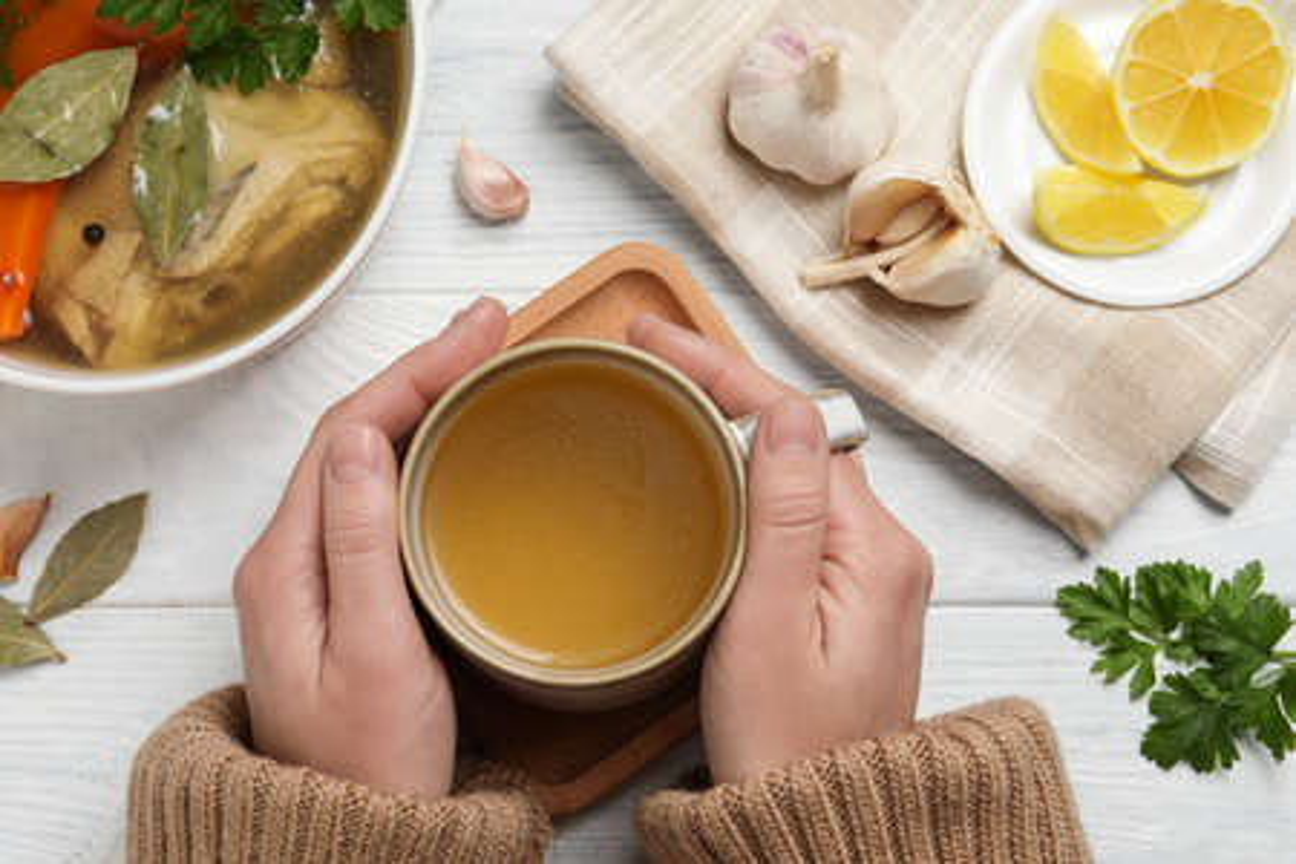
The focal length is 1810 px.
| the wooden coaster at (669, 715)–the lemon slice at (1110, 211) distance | 8.7 inches |
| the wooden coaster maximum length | 7.0 inches |
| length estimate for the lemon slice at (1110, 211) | 2.1 inches |
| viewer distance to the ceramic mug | 18.5 inches |
